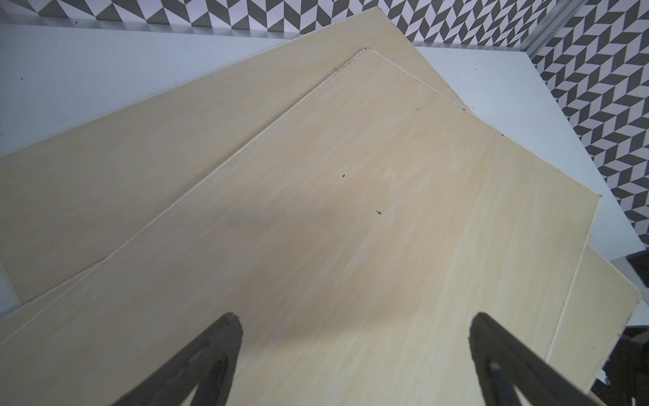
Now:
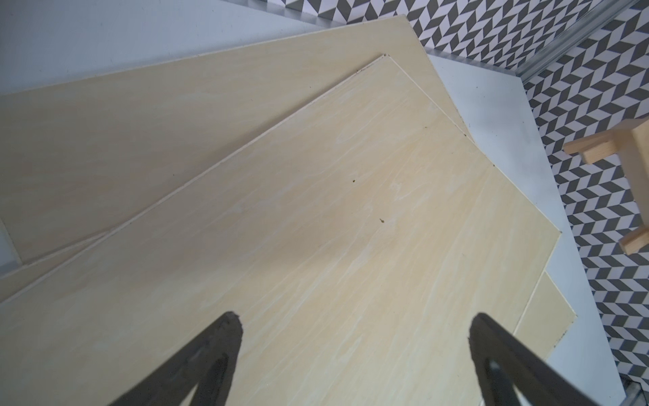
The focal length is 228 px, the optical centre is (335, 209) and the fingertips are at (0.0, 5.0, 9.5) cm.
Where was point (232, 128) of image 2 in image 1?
[215, 146]
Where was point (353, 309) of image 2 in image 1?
[355, 312]
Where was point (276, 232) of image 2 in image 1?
[265, 239]
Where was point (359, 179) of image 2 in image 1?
[349, 173]
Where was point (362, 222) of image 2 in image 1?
[357, 216]
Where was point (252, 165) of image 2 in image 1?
[237, 176]
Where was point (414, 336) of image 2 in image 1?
[432, 338]
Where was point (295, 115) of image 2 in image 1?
[277, 121]
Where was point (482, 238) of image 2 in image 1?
[501, 216]
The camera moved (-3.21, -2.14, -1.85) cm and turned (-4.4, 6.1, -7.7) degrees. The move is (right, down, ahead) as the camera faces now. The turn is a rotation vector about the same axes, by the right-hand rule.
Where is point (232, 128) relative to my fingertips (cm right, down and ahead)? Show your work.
In image 1: (215, 146)
Lens distortion: small
Without the rotation = (215, 146) rotated by (4.4, -6.1, 7.7) degrees = (190, 103)
Parallax in x = 190 - 232 = -42 px
Pixels from centre = 190 - 335 = -145 px
Depth = (focal length * move right - pixels from centre * move ahead) / parallax = (228 * (-3.21) - (-145) * (-1.85)) / (-42) = (-731.88 - 268.25) / (-42) = -1000.13 / (-42) = 23.8 cm
Right of the camera: about -10.8 cm
Down from the camera: about -8.0 cm
From the fingertips = (right, down, depth) - fingertips = (-10.8, -8.0, 23.8) - (0.0, 5.0, 9.5) = (-10.8, -13.0, 14.3) cm
Would the fingertips close on that exact spot? no
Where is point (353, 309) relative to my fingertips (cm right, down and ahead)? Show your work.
In image 1: (355, 312)
Lens distortion: small
Without the rotation = (355, 312) rotated by (4.4, -6.1, 7.7) degrees = (318, 292)
Parallax in x = 318 - 353 = -35 px
Pixels from centre = 318 - 335 = -17 px
Depth = (focal length * move right - pixels from centre * move ahead) / parallax = (228 * (-3.21) - (-17) * (-1.85)) / (-35) = (-731.88 - 31.45) / (-35) = -763.33 / (-35) = 21.8 cm
Right of the camera: about 1.7 cm
Down from the camera: about 8.9 cm
From the fingertips = (right, down, depth) - fingertips = (1.7, 8.9, 21.8) - (0.0, 5.0, 9.5) = (1.7, 3.9, 12.3) cm
Would the fingertips close on that exact spot? no
